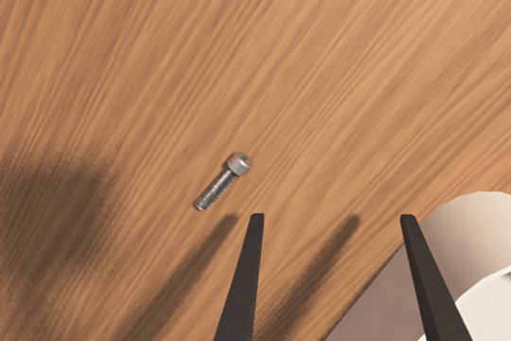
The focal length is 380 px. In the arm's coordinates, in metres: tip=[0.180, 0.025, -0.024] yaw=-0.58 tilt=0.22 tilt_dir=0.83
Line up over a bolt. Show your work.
Bolt: at (225, 178)
Where the gripper would land: (326, 182)
Gap right in the image ≈ -0.042 m
Gap up in the image ≈ 0.006 m
Image right, in the arm's axes = (cos(yaw), sin(yaw)) = (cos(-0.58), sin(-0.58)) = (0.836, -0.548)
Image up, in the arm's axes = (-sin(yaw), cos(yaw)) = (0.548, 0.836)
Move = gap right · image right + gap up · image up = -0.042 · (0.836, -0.548) + 0.006 · (0.548, 0.836) = (-0.032, 0.028) m
Target = tip + move = (0.180, 0.025) + (-0.032, 0.028) = (0.148, 0.053) m
Distance to move = √((-0.032)² + 0.028²) = 0.043 m
Lined up to begin with (within 0.02 m)? 0.043 ≥ 0.02, so no
